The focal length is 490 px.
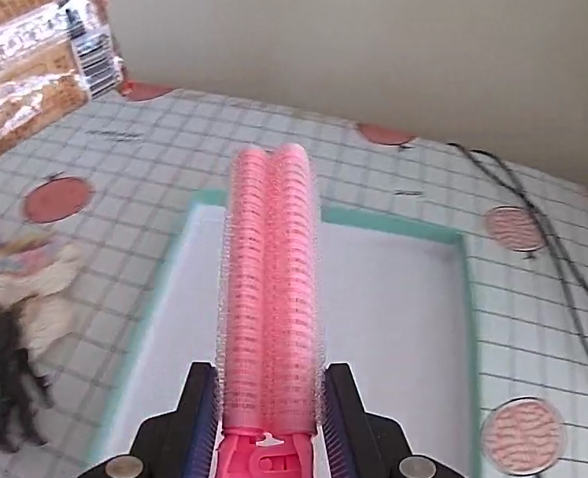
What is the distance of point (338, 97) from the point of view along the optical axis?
21.99 inches

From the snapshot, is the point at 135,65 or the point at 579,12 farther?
the point at 135,65

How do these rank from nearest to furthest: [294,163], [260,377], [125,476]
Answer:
[125,476] < [260,377] < [294,163]

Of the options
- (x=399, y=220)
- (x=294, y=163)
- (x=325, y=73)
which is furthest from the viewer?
(x=325, y=73)

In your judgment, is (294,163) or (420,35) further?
(420,35)

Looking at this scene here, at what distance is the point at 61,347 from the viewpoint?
1.028ft

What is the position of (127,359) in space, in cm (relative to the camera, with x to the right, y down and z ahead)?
(-11.1, 8.1, 30.2)

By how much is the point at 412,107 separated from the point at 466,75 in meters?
0.077

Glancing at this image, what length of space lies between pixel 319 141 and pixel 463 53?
197 millimetres

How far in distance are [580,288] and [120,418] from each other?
0.402 meters

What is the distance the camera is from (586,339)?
35.6 centimetres

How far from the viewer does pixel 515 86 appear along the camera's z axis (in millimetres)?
505

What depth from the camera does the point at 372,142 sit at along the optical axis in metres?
0.508

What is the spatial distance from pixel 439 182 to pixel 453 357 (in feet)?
0.670

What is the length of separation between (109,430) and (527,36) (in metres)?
0.549

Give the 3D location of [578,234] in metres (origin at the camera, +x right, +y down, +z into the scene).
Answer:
(0.300, -0.006, 0.446)

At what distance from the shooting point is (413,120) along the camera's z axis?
0.557 metres

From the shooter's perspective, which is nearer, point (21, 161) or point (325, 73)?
point (21, 161)

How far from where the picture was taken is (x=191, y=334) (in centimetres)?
32.7

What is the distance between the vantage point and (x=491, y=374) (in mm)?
330

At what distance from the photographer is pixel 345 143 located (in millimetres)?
502

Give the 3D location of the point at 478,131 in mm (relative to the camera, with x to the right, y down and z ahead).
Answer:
(225, -130, 550)

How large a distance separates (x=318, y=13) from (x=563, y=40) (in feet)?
0.931
